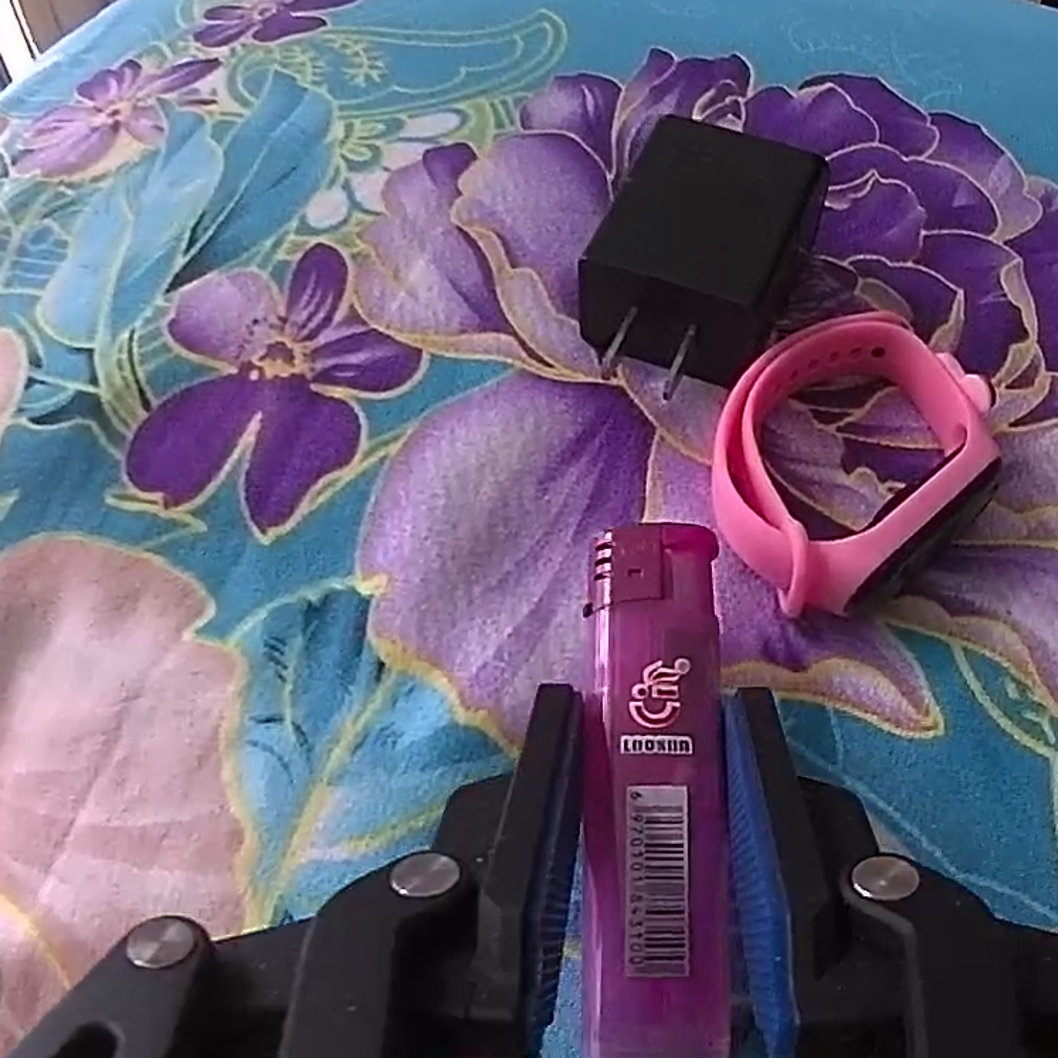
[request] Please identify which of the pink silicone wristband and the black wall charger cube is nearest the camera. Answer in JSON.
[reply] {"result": "pink silicone wristband"}
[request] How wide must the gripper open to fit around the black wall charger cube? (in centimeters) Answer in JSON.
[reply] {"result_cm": 4.0}
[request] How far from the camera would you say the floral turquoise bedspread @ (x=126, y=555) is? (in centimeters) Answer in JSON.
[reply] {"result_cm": 15.0}
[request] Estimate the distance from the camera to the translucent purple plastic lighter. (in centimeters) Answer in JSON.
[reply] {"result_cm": 10.9}
